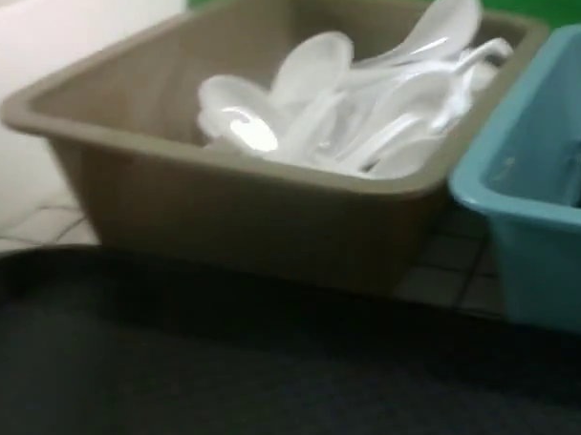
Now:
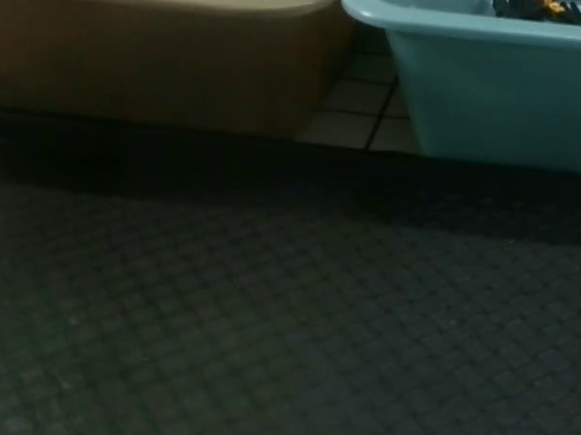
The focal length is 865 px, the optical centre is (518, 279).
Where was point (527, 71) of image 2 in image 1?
out of view
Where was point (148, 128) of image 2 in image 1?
[259, 280]
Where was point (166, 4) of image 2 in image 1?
[291, 183]
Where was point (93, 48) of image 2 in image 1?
[220, 211]
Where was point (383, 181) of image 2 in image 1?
[470, 344]
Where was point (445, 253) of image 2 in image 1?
[525, 423]
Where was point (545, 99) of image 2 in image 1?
out of view
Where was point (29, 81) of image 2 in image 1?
[158, 233]
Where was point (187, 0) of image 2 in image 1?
[310, 181]
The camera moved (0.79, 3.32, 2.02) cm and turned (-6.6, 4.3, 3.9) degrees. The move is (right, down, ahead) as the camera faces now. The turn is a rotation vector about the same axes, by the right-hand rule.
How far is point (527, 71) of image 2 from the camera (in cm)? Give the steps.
In image 1: out of view, so can't triangulate
Estimated depth: about 38.1 cm
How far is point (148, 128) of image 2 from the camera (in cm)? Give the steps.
In image 1: (259, 280)
Lens distortion: small
Corrected for the turn = (259, 280) rotated by (6.6, -4.3, -3.9) degrees = (182, 199)
Shift in y = 199 - 128 = 71 px
Pixels from centre = 199 - 279 = -80 px
Depth = (focal length * move down - pixels from centre * move ahead) / shift = (865 * 3.32 - (-80) * 2.02) / 71 = (2871.8 - (-161.6)) / 71 = 3033.4 / 71 = 42.7 cm
